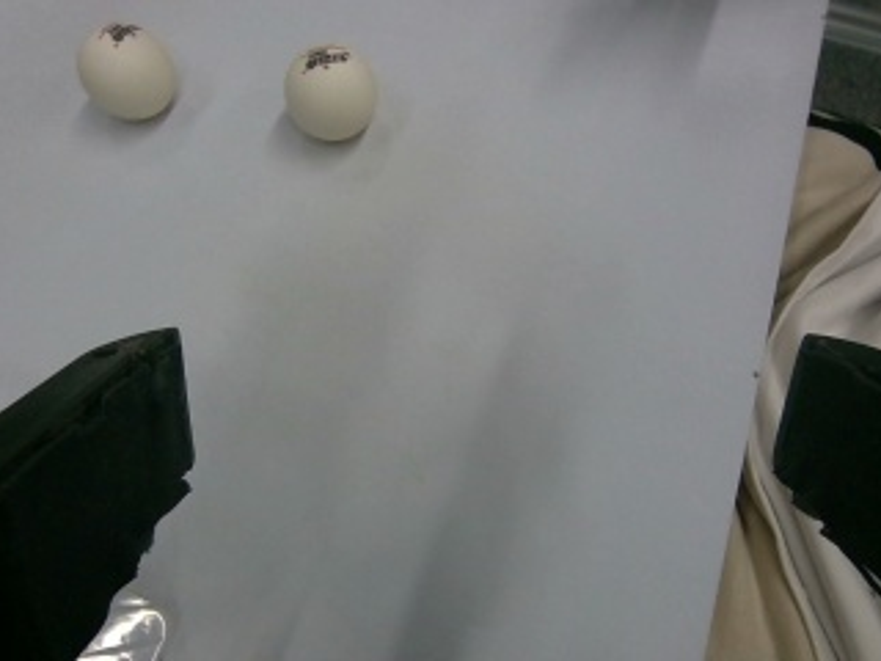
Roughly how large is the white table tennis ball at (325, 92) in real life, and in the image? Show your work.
Physical span: about 3.8 cm
Endpoints: (284, 92), (375, 92)
Span in pixels = 375 - 284 = 91 px
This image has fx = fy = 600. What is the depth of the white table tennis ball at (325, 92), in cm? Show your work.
Depth = focal length * physical span / span in pixels = 600 * 3.8 / 91 = 25.1 cm
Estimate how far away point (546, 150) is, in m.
0.272
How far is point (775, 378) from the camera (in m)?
0.270
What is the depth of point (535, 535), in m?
0.212
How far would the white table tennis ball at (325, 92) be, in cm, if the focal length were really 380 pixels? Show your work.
Depth = focal length * physical span / span in pixels = 380 * 3.8 / 91 = 15.9 cm
